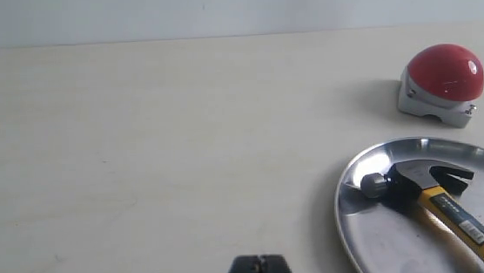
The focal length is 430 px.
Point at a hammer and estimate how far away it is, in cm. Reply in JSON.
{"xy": [420, 180], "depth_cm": 40.1}
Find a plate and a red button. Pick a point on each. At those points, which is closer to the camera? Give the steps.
Plate: at (412, 262), depth ~ 36.6 cm
Red button: at (447, 70), depth ~ 51.0 cm
Depths: 36.6 < 51.0
Closer: plate
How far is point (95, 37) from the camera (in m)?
0.562
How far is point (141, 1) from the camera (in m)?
0.551
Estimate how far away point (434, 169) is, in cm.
43.2
